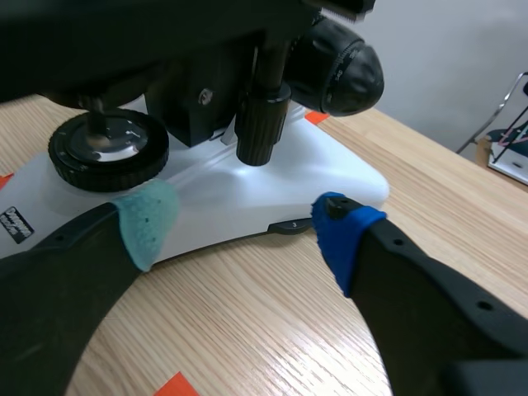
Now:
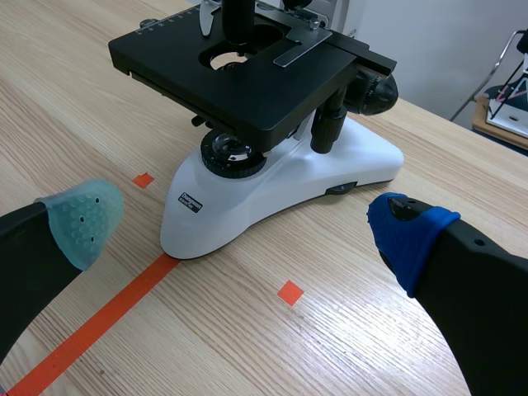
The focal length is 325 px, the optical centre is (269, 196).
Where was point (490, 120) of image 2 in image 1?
[492, 164]
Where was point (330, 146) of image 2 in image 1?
[268, 152]
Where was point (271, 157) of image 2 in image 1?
[174, 163]
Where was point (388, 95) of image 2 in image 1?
[367, 82]
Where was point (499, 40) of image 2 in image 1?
[504, 81]
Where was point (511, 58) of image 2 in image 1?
[517, 100]
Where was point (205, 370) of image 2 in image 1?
out of view
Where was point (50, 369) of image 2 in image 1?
out of view
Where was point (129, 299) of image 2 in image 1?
out of view
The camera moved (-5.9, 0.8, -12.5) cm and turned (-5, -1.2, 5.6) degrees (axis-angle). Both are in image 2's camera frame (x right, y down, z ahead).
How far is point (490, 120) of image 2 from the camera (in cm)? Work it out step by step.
Same point in image 1: (492, 164)
Lens distortion: small
Corrected for the turn = (492, 164) rotated by (5, 1.2, -5.6) degrees = (500, 112)
Parallax in x = 500 - 490 = 10 px
Pixels from centre = 500 - 269 = 231 px
Depth = (focal length * move right - pixels from centre * move ahead) / parallax = (325 * (-5.9) - 231 * (-12.5)) / 10 = (-1917.5 - (-2887.5)) / 10 = 970 / 10 = 97.0 cm
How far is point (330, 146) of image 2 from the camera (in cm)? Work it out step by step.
Same point in image 1: (268, 152)
Lens distortion: small
Corrected for the turn = (268, 152) rotated by (5, 1.2, -5.6) degrees = (269, 123)
Parallax in x = 269 - 330 = -61 px
Pixels from centre = 269 - 269 = 0 px
Depth = (focal length * move right - pixels from centre * move ahead) / parallax = (325 * (-5.9) - 0 * (-12.5)) / (-61) = (-1917.5 - 0) / (-61) = -1917.5 / (-61) = 31.4 cm
